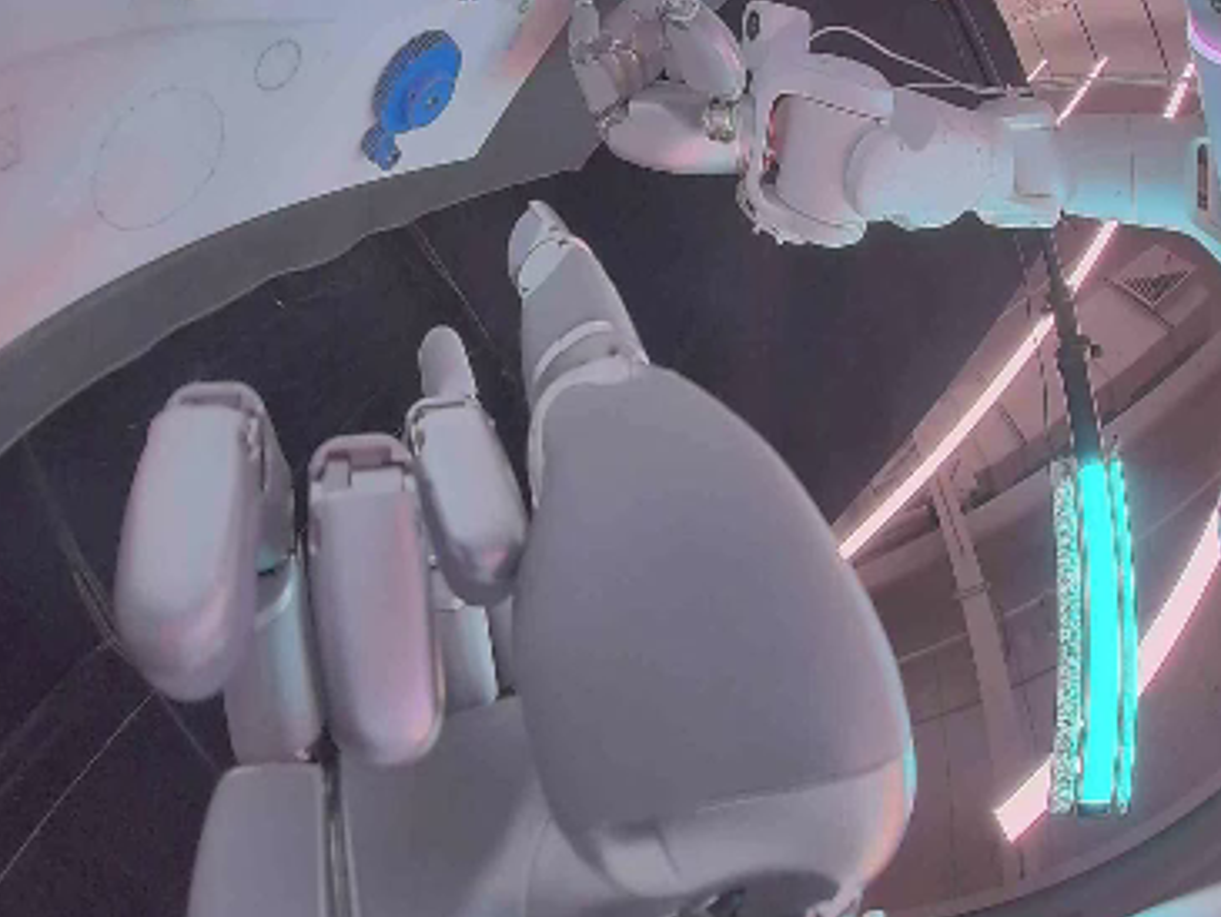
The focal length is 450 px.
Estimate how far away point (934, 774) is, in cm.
190.0
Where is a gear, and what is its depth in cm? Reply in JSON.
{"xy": [416, 78], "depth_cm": 22.5}
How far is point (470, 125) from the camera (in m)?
0.356
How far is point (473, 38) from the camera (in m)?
0.257
